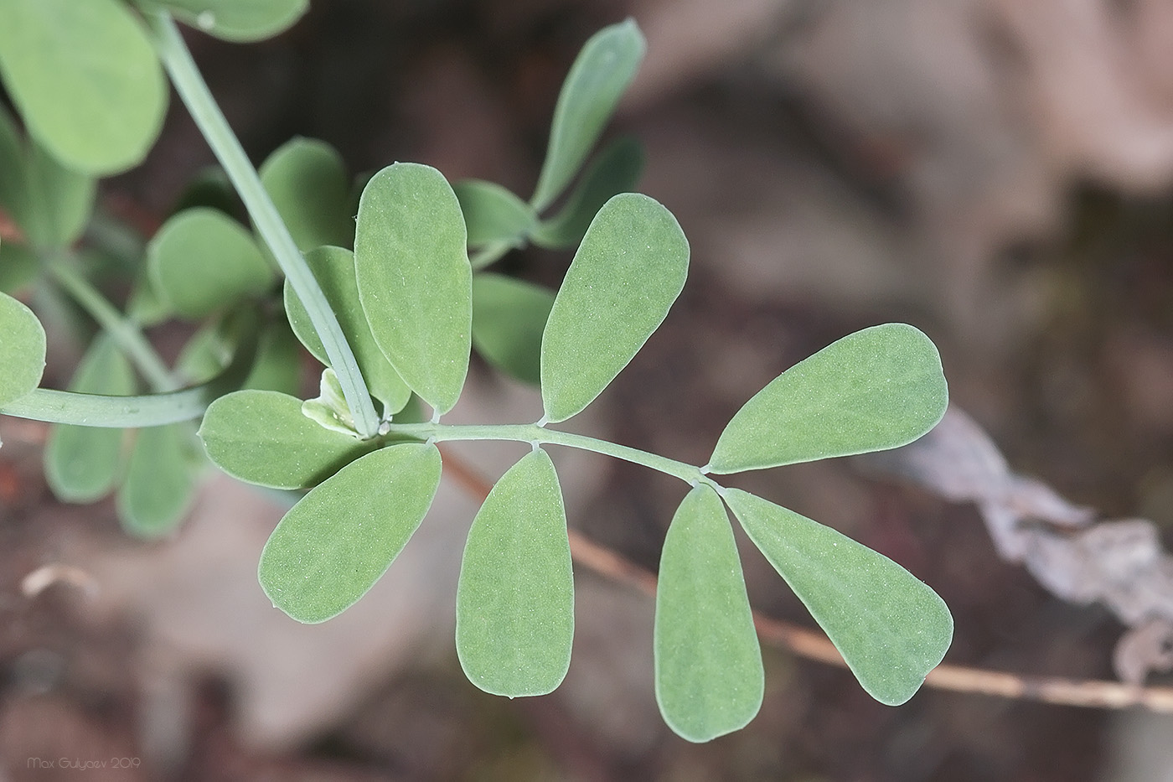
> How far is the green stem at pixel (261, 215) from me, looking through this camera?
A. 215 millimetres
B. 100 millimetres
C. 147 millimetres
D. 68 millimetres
D.
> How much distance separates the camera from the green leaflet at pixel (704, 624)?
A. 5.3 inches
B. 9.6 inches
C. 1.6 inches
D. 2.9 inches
D.
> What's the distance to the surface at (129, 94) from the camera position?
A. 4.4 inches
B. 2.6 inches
B.
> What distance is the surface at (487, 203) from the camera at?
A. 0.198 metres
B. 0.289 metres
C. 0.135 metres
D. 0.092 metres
D.
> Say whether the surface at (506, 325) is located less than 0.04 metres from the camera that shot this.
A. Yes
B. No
B.
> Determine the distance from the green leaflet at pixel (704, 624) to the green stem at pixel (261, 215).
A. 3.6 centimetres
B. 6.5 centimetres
A.
